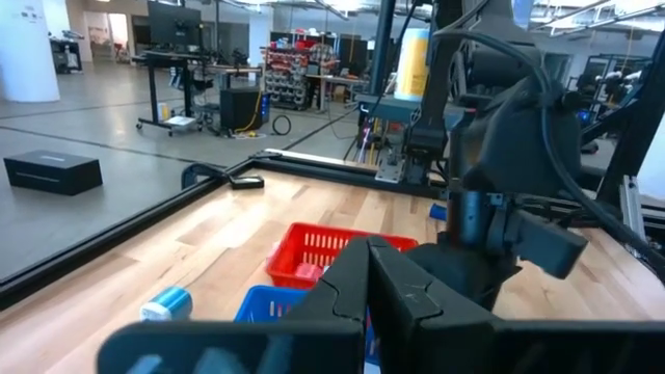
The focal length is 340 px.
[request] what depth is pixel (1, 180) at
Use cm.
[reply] about 248.8 cm
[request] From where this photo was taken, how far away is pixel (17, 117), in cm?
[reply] about 390.5 cm
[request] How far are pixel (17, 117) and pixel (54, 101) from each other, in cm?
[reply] about 64.7 cm
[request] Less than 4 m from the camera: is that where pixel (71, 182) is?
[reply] yes
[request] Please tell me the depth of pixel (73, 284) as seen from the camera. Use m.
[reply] about 0.353 m
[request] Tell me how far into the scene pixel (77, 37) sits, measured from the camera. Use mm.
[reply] about 4754 mm
